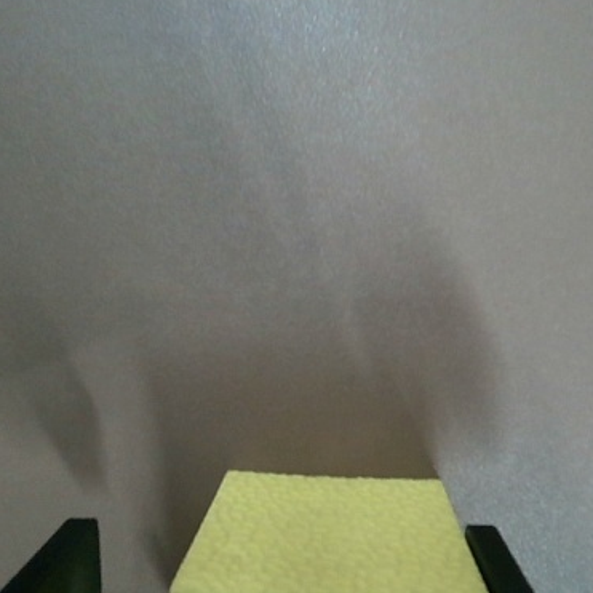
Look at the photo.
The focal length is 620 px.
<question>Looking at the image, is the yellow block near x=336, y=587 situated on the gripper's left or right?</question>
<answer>right</answer>
